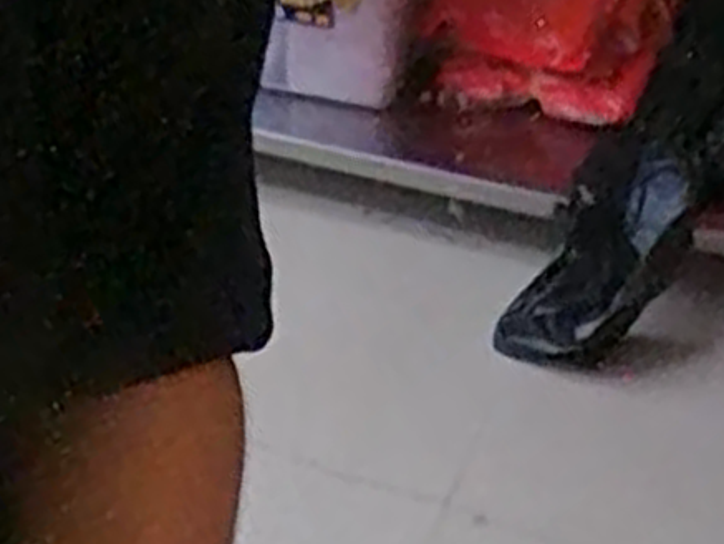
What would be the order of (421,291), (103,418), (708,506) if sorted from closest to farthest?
(103,418)
(708,506)
(421,291)

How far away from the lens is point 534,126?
1475 mm

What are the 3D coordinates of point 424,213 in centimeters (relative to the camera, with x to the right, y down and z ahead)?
(7.4, -6.9, 147.5)

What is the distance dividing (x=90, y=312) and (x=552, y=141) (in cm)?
110.4

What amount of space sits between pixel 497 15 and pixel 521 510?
23.38 inches

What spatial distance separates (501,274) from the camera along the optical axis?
1.438m

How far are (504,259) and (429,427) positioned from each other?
0.695 feet

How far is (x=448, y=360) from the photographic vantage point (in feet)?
4.651

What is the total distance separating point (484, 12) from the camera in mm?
1532

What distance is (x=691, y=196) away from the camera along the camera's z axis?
4.528 feet

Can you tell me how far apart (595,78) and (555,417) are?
1.325ft

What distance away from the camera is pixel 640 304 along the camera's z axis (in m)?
1.383

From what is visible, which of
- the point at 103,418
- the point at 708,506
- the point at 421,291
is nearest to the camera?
the point at 103,418

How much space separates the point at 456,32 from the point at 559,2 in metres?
0.130

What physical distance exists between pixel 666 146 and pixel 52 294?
1099mm

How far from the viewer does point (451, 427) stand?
139.8cm

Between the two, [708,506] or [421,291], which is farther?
[421,291]

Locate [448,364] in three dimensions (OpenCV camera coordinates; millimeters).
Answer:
(97, 104, 1416)

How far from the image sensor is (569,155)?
4.759 feet

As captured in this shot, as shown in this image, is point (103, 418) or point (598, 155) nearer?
point (103, 418)

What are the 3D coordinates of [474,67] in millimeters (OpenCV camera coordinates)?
(135, -245, 1513)

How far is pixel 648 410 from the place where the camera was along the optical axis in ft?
4.452

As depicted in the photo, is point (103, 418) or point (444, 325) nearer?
point (103, 418)
